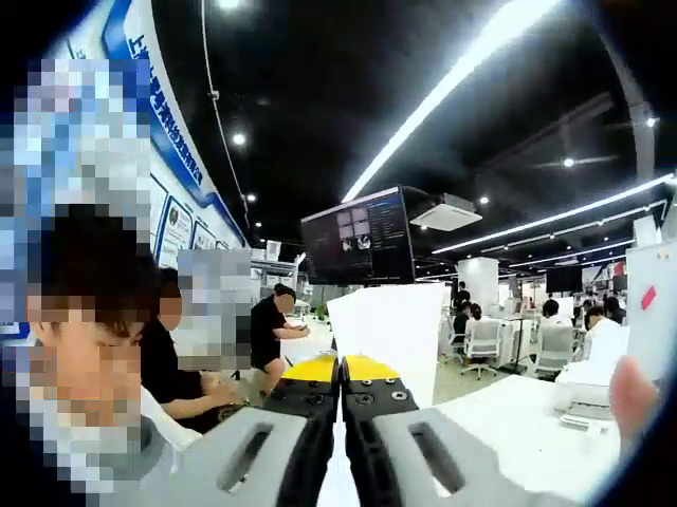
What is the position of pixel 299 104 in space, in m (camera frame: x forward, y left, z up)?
(1.804, 0.395, 1.508)

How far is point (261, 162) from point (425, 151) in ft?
7.076

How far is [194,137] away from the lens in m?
1.687

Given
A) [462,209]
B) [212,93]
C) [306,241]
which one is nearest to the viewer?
[306,241]

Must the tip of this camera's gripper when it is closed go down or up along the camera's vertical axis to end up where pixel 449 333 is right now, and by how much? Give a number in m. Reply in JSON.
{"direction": "down", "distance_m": 1.393}

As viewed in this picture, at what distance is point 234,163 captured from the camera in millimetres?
2741

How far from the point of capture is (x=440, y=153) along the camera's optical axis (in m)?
2.324

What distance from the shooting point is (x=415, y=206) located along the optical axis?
3.516m

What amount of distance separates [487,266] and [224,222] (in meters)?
6.875

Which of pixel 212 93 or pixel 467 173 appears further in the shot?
pixel 467 173

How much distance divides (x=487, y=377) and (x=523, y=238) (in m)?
3.967

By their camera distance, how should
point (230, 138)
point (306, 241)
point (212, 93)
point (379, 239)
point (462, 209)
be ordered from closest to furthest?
point (379, 239) → point (306, 241) → point (212, 93) → point (230, 138) → point (462, 209)

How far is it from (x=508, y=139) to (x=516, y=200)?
1.524 m

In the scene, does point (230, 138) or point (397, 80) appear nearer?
point (397, 80)

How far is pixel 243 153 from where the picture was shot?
2552 mm

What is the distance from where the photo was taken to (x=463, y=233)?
14.490ft

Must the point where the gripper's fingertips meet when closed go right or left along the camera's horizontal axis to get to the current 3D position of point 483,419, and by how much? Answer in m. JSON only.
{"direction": "right", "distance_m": 0.501}

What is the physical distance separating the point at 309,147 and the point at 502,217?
145.62 inches

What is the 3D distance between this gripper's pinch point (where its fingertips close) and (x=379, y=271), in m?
0.745

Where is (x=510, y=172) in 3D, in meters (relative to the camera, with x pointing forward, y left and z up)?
(2.285, -2.399, 1.177)

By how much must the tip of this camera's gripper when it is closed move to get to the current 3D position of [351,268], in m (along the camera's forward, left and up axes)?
(0.828, -0.040, 0.001)

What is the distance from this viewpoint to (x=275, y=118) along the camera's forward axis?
1994 mm

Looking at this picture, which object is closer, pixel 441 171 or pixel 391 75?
pixel 391 75

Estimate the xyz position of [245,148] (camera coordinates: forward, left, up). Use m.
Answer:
(2.457, 1.215, 1.397)

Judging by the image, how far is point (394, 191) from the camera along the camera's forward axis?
773 millimetres

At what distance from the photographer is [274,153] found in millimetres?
2580

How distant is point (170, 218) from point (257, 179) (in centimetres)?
181.4
